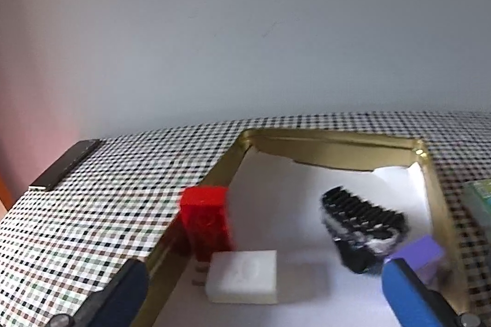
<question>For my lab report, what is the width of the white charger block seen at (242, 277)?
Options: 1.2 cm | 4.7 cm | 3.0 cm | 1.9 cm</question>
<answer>4.7 cm</answer>
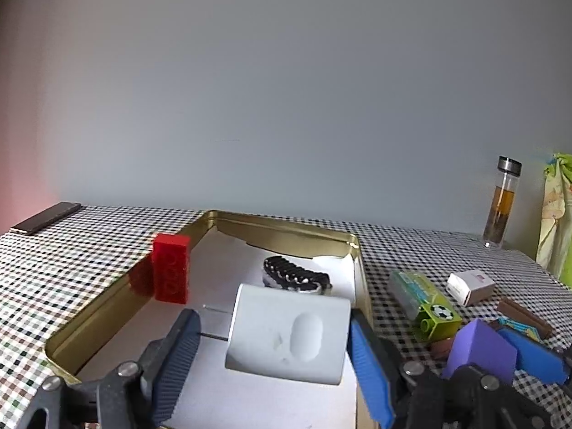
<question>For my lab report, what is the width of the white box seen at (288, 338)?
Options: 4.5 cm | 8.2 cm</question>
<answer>4.5 cm</answer>
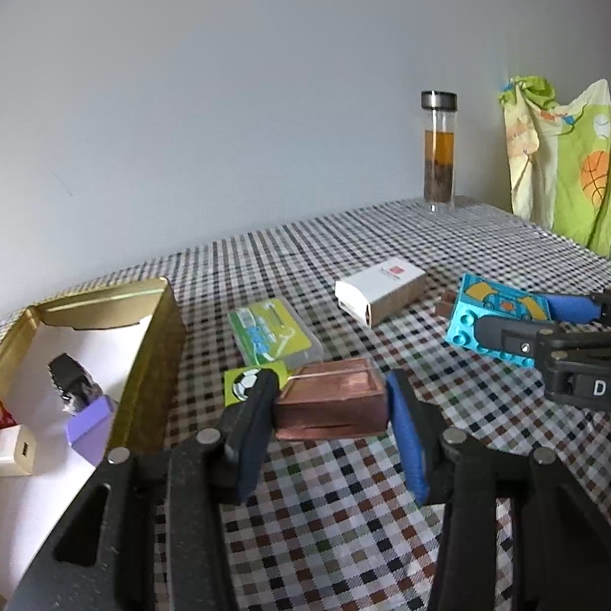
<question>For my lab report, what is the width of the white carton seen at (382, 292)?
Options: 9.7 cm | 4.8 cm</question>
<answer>4.8 cm</answer>
